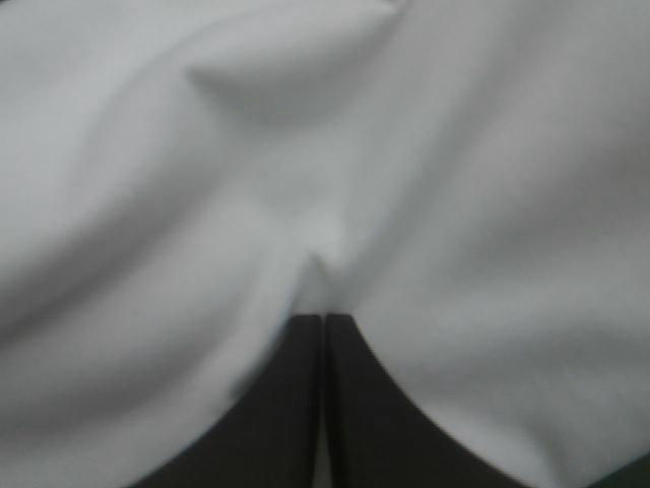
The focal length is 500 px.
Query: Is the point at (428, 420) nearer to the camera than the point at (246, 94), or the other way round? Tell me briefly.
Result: Should be the point at (428, 420).
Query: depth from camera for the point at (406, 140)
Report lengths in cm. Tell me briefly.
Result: Somewhere near 12.6 cm.
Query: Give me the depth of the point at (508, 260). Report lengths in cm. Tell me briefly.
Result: 12.7 cm.
